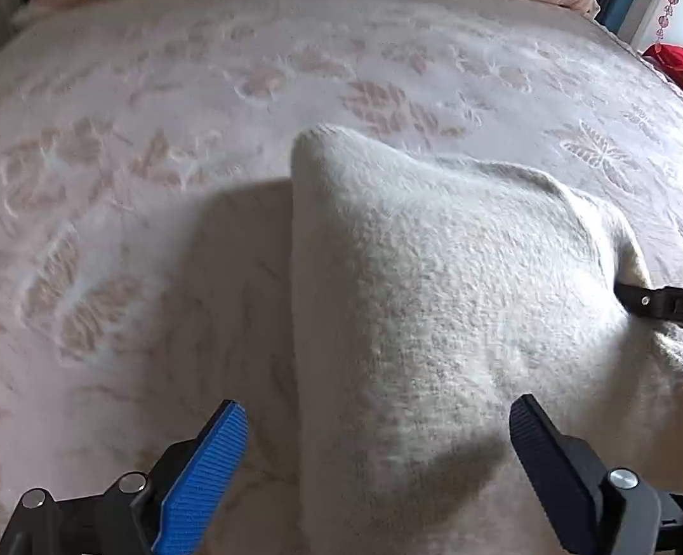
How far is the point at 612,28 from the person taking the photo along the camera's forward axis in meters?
1.288

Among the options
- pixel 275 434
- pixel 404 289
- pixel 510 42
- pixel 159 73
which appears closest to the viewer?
pixel 404 289

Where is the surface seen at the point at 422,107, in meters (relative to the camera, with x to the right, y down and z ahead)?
(0.078, -0.172, 0.362)

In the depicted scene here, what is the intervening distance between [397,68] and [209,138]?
23.8 centimetres

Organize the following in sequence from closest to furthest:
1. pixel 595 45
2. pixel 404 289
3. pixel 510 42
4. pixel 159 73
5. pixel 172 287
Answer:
pixel 404 289
pixel 172 287
pixel 159 73
pixel 510 42
pixel 595 45

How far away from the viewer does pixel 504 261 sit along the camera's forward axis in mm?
161

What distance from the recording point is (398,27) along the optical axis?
1.668ft

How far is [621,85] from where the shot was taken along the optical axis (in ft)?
1.940

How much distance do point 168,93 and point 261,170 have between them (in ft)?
0.571

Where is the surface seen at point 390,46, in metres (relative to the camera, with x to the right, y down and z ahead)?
(0.058, -0.308, 0.452)

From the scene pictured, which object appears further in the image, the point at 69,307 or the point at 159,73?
the point at 159,73

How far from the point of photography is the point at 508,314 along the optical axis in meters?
0.148

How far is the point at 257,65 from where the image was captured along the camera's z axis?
1.266ft

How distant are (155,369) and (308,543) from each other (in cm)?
11.9

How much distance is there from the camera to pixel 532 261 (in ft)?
0.541

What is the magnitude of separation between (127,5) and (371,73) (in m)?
0.603

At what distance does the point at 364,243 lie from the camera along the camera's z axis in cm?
16.0

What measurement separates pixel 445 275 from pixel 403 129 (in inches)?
8.88

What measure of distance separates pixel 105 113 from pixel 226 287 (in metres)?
0.264

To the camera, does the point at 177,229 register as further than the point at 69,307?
Yes

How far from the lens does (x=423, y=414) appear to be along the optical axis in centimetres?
12.3

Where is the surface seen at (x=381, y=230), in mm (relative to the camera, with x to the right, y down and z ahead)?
(17, -20, 163)

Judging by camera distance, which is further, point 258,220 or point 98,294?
point 258,220
